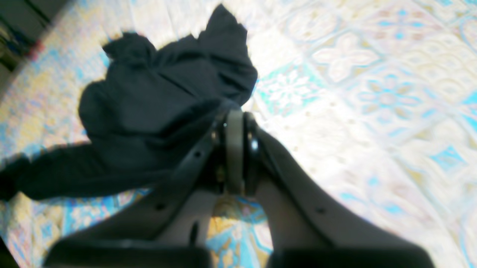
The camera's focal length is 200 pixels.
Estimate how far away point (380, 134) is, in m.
0.23
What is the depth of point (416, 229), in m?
0.19
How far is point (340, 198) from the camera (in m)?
0.22
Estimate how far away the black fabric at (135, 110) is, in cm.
35.0
